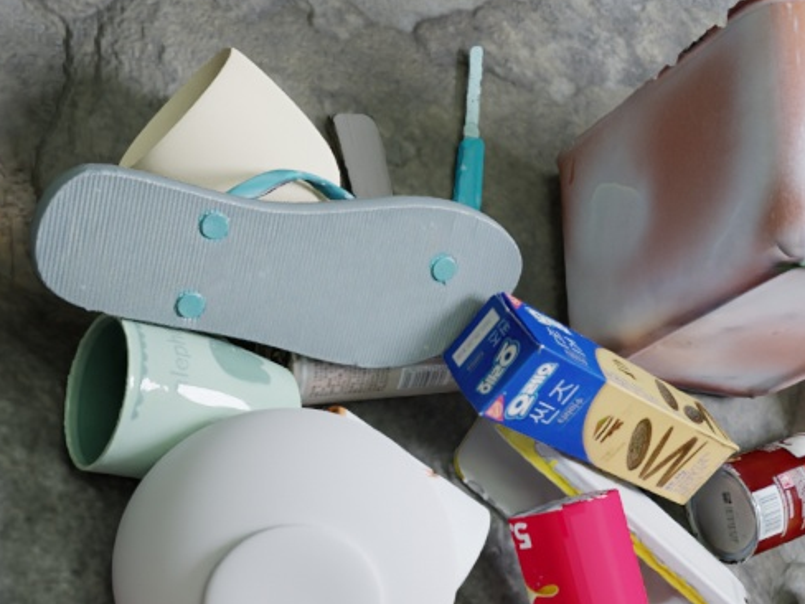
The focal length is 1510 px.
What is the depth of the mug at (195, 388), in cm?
81.3
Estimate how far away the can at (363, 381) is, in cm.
89.1
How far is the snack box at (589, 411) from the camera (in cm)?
91.2
